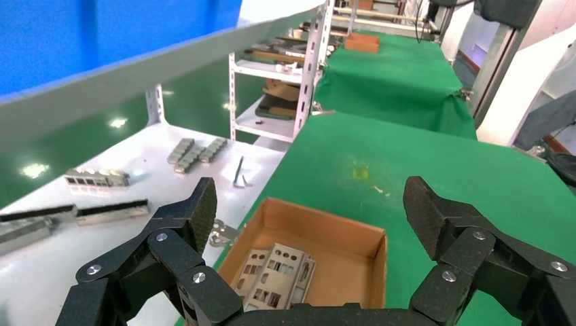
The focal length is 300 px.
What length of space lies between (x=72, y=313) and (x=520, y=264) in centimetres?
13.3

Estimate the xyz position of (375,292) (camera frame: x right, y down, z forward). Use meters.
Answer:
(0.105, 0.152, 0.356)

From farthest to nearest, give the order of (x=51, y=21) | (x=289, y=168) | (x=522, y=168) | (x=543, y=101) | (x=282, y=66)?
(x=543, y=101), (x=282, y=66), (x=522, y=168), (x=289, y=168), (x=51, y=21)

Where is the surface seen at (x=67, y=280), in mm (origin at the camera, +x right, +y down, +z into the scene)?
(-357, 185, 473)

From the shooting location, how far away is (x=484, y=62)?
1674 mm

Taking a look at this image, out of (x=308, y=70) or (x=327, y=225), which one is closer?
(x=327, y=225)

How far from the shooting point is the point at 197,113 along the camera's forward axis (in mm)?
2226

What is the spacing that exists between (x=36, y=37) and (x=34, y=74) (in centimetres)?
1.7

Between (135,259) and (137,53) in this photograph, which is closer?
(135,259)

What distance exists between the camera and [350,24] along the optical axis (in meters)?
2.082

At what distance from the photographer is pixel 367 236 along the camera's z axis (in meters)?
0.412

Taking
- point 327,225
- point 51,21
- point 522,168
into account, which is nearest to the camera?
point 51,21

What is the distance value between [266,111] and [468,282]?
1794 millimetres

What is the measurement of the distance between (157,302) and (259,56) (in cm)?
138.0

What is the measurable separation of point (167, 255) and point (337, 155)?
588mm

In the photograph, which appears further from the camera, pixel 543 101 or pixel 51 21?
pixel 543 101

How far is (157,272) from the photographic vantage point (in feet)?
0.329

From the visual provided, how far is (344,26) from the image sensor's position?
229.5 centimetres

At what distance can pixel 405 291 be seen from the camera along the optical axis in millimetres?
399

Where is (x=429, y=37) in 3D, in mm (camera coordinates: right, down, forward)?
(1046, -959, 2178)

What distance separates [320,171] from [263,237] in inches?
8.53

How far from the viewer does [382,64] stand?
1397 millimetres

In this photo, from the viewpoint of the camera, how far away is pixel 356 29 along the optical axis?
216.2 centimetres
